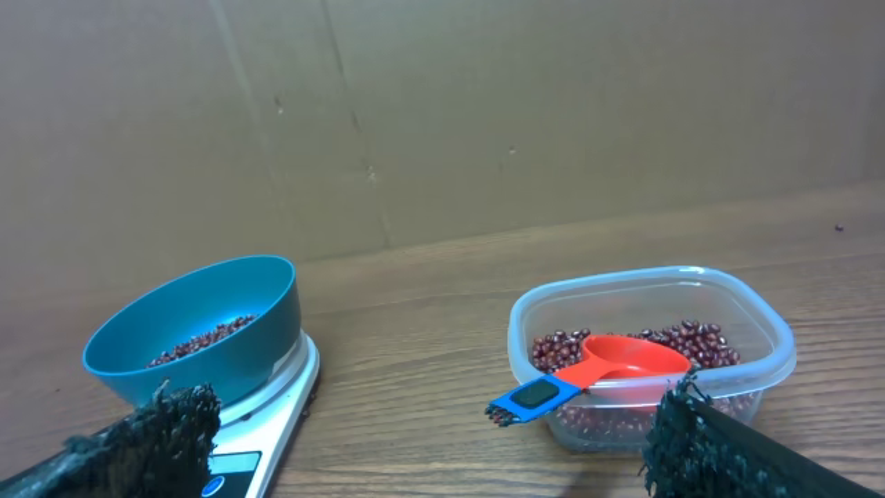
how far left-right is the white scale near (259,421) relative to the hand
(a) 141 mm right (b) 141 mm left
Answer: (b) 141 mm left
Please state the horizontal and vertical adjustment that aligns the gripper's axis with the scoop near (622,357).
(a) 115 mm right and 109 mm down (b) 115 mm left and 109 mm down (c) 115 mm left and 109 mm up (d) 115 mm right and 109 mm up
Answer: (a) 115 mm right and 109 mm down
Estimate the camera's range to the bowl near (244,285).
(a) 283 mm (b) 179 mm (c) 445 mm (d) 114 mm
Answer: (c) 445 mm
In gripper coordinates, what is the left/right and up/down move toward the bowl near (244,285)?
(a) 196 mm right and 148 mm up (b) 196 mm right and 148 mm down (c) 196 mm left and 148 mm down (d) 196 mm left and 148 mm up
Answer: (c) 196 mm left and 148 mm down
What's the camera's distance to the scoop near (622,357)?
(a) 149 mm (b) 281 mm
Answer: (b) 281 mm
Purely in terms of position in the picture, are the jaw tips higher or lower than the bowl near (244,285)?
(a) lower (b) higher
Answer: (a) lower
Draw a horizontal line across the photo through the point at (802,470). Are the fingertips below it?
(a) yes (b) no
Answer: (b) no
